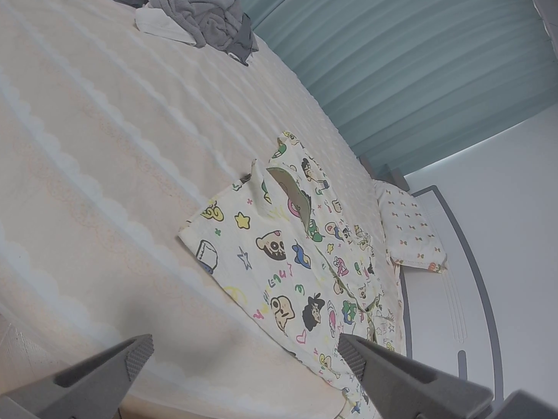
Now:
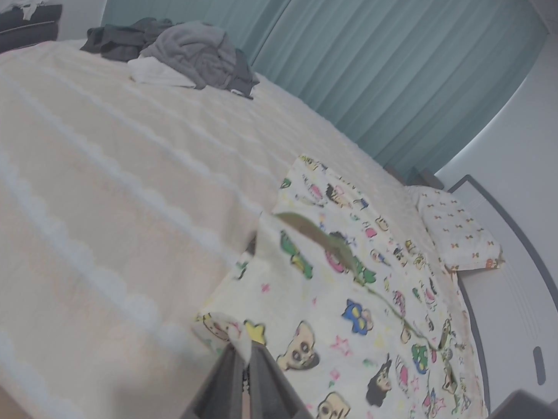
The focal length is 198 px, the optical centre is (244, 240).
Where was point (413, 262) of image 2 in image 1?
[358, 243]
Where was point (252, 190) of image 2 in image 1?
[230, 155]
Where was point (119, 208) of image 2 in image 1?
[123, 152]
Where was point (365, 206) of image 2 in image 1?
[326, 187]
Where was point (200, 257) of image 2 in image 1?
[183, 201]
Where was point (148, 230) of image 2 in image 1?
[145, 174]
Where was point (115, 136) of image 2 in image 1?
[119, 86]
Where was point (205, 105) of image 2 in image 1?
[201, 66]
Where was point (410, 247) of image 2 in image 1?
[358, 231]
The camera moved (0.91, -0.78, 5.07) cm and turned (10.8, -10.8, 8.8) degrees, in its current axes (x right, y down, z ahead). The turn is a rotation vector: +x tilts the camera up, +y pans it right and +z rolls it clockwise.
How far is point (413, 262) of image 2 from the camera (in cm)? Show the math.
In image 1: (358, 243)
Lens distortion: too large to triangulate
Depth ≈ 36.2 cm
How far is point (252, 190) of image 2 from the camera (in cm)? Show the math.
In image 1: (230, 155)
Lens distortion: small
With the camera's turn undone = (230, 155) rotated by (-10.8, 10.8, -8.8) degrees = (258, 196)
Disparity in x = 258 - 252 = 6 px, too small to triangulate
Depth ≈ 23.7 cm
